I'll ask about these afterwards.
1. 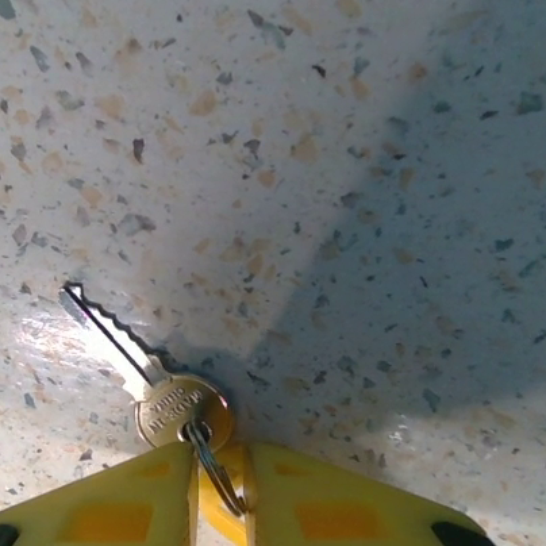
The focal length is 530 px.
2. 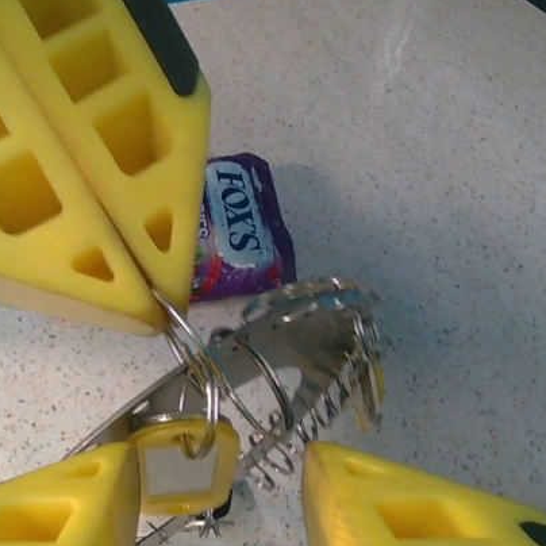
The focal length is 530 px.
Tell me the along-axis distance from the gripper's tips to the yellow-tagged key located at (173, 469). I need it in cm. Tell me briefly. The yellow-tagged key located at (173, 469): 0.6 cm.
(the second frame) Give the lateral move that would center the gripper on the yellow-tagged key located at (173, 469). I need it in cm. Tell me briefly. Maybe 0.9 cm left.
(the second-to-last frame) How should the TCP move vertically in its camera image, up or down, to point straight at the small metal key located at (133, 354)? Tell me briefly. Should be up.
